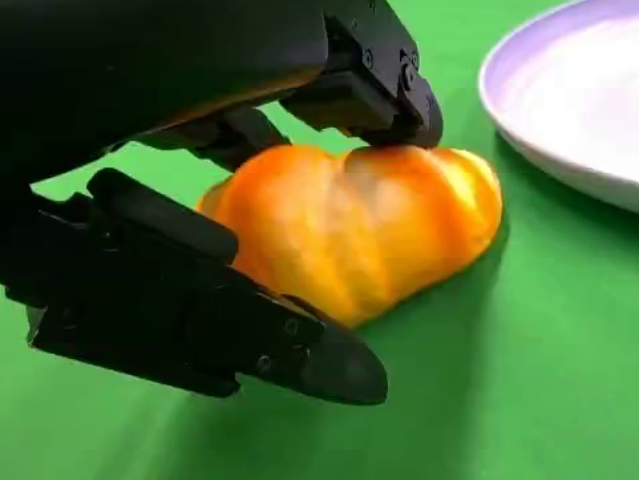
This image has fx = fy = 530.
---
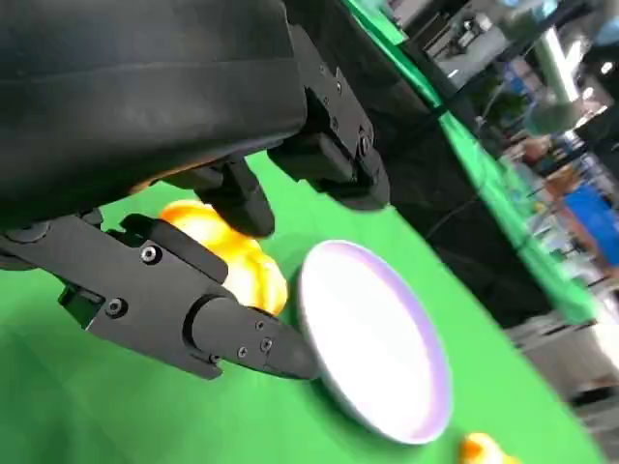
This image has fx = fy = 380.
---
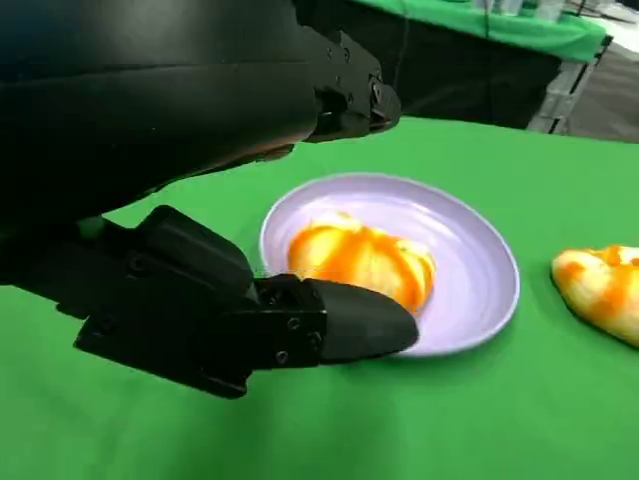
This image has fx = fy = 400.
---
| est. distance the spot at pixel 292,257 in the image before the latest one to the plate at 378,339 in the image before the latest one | 4.8 inches |
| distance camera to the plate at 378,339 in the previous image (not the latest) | 15.2 inches |
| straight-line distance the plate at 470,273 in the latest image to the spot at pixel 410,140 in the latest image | 10.3 inches |
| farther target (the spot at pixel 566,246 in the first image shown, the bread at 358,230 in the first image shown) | The spot at pixel 566,246 in the first image shown |
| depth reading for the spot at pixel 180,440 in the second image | 8.0 inches |
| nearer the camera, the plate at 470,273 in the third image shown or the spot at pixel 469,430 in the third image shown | The spot at pixel 469,430 in the third image shown |
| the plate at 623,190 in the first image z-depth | 6.4 inches |
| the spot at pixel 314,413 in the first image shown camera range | 5.9 inches |
